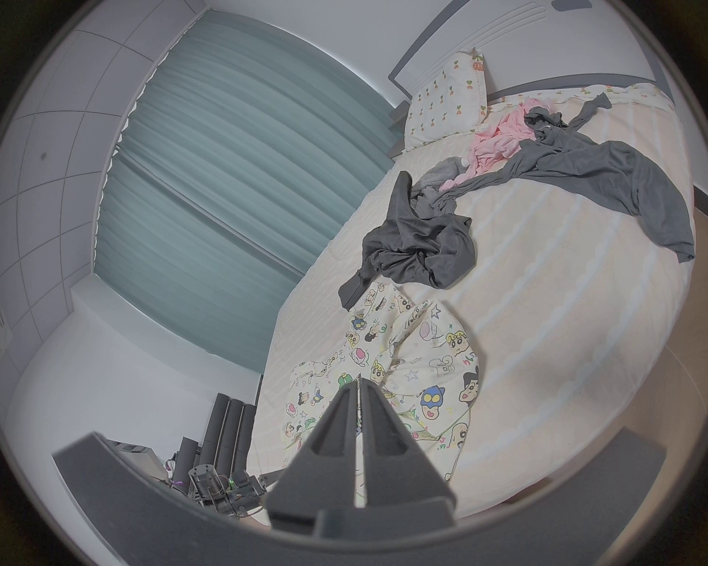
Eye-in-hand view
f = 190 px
Operator: Find the distance between the surface at (359, 263) and the camera. Tell me briefly.
Robot: The z-distance from the camera to the surface at (359, 263) is 757 millimetres.
Operator: Depth estimate for the surface at (503, 180), please. Tell me briefly.
Robot: From the lens, the surface at (503, 180) is about 340 millimetres away.
Operator: For this image, is the surface at (304, 189) less than 2100 millimetres away from the camera?
Robot: yes
Operator: For this image, determine the depth of the surface at (514, 297). Tell me briefly.
Robot: The surface at (514, 297) sits 235 millimetres from the camera.
Operator: is the surface at (412, 132) nearer to camera compared to the surface at (258, 327)
Robot: yes
